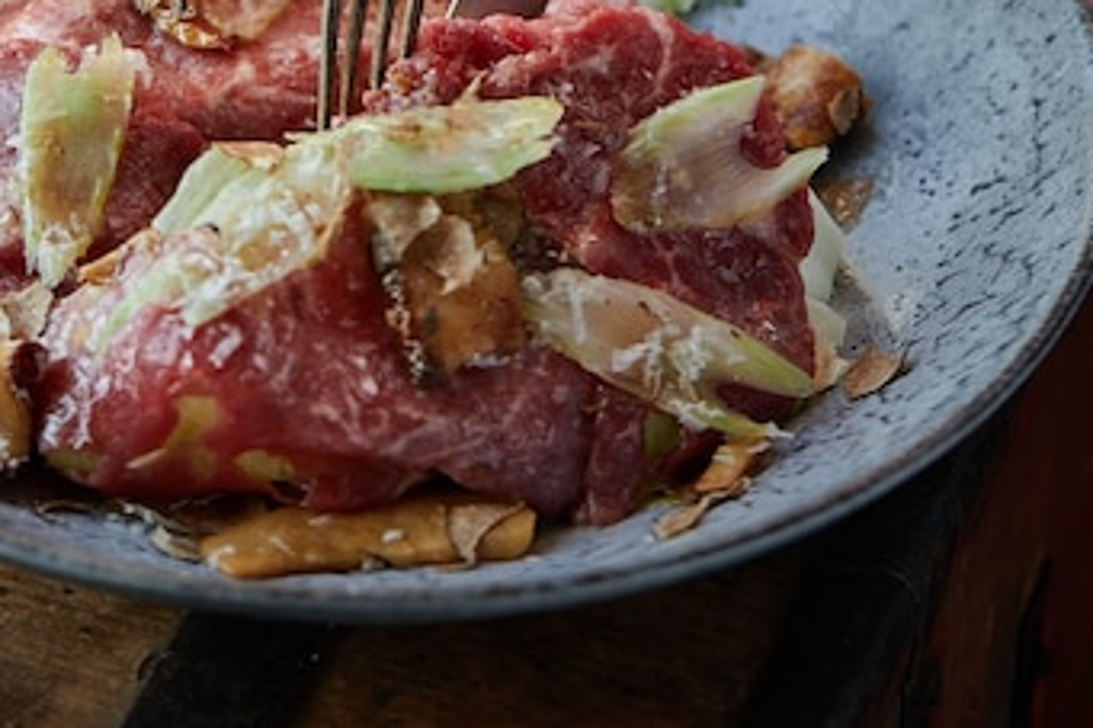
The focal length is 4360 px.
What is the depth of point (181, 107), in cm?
80.5
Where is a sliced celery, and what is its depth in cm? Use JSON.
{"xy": [658, 347], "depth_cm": 75.8}
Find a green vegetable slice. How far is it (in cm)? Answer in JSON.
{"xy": [315, 194], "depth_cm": 75.2}
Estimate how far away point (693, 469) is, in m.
0.759
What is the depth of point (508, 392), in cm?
74.9
